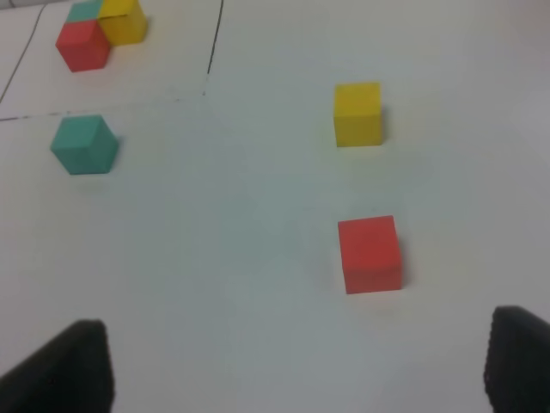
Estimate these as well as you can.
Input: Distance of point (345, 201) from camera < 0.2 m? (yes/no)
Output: No
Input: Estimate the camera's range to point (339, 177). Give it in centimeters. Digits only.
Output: 46.2
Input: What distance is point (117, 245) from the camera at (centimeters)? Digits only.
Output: 45.2
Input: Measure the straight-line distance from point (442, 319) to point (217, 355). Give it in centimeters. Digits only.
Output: 16.1
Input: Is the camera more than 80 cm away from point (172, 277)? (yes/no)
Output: No
